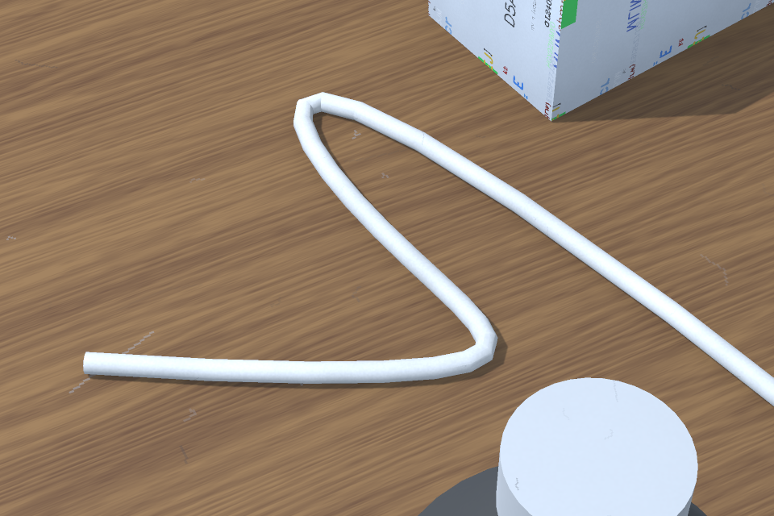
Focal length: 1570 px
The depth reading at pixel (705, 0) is 0.54 meters.
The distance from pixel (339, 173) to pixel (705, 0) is 0.14 meters.
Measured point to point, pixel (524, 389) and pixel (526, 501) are 0.22 meters apart.
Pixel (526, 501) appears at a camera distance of 0.23 meters.
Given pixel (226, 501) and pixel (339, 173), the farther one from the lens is pixel (339, 173).
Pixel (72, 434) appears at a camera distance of 0.44 meters.
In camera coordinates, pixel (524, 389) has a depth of 0.45 meters.
